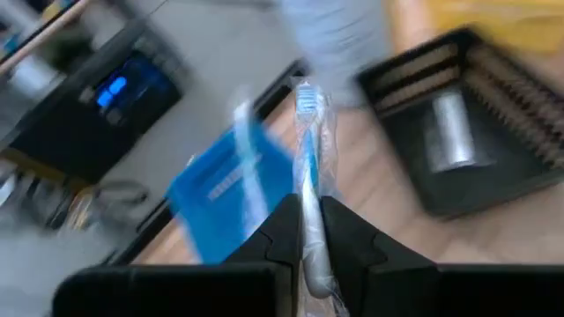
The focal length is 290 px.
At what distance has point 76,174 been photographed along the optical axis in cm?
202.0

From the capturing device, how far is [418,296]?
39mm

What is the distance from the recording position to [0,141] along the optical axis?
181.0cm

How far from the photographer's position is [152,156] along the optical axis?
2.024 meters

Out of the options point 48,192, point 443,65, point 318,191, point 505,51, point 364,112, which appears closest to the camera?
point 318,191

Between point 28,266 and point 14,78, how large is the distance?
1.289 metres

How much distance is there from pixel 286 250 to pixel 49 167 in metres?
2.419

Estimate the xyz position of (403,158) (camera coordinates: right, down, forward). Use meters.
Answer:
(0.109, -0.002, 0.261)

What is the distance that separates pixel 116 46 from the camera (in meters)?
2.030

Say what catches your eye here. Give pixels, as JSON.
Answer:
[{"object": "clear wrapper", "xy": [307, 167]}]

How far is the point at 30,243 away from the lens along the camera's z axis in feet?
6.733

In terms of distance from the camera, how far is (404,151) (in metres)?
0.264

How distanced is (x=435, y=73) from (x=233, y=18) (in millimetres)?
2924

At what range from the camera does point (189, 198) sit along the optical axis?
299 mm

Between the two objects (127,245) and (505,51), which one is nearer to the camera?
(505,51)

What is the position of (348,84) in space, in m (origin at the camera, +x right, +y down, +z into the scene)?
(0.065, -0.078, 0.289)

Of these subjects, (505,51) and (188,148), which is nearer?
(505,51)
